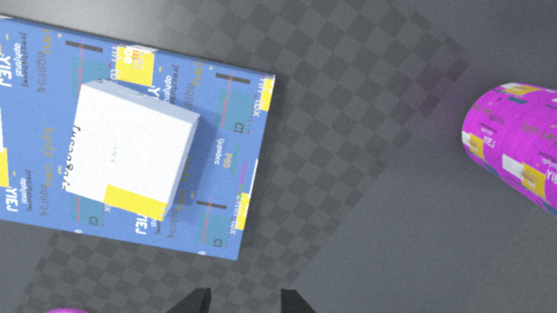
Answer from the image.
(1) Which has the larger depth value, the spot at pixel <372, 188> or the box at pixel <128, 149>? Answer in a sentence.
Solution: Of the pair the spot at pixel <372, 188> and the box at pixel <128, 149>, the one farther out is the spot at pixel <372, 188>.
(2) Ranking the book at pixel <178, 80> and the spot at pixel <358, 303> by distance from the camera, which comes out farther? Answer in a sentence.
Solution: Between the spot at pixel <358, 303> and the book at pixel <178, 80>, the one that lies farther from the camera is the spot at pixel <358, 303>.
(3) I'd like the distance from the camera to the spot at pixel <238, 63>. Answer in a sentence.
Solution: Seen from the camera, the spot at pixel <238, 63> lies at a depth of 251mm.
